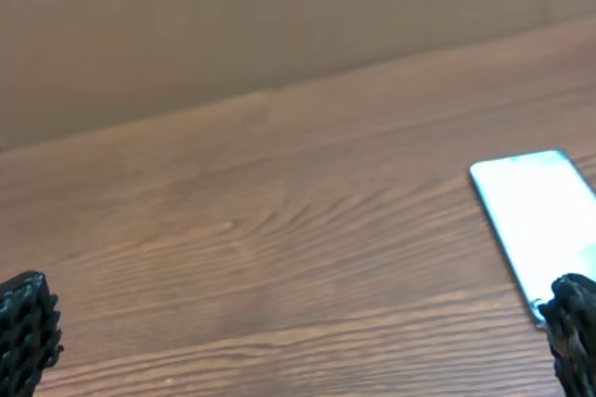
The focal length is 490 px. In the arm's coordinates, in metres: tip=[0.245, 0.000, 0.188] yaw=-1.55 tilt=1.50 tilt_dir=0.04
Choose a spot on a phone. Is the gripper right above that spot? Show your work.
Phone: pixel (562, 238)
Going straight down, the gripper lands: below the image
Gap right in the image: about 0.146 m
Gap up in the image: about 0.176 m
Image right, in the arm's axes = (cos(yaw), sin(yaw)) = (cos(-1.55), sin(-1.55)) = (0.021, -1.000)
Image up, in the arm's axes = (-sin(yaw), cos(yaw)) = (1.000, 0.021)
Move = gap right * image right + gap up * image up = 0.146 * (0.021, -1.000) + 0.176 * (1.000, 0.021) = (0.179, -0.142) m
Goal = tip + move = (0.245, 0.000) + (0.179, -0.142) = (0.424, -0.142) m
Length of the move = sqrt(0.179^2 + (-0.142)^2) = 0.228 m
Lined up (within 0.02 m)? 0.228 >= 0.02, so no
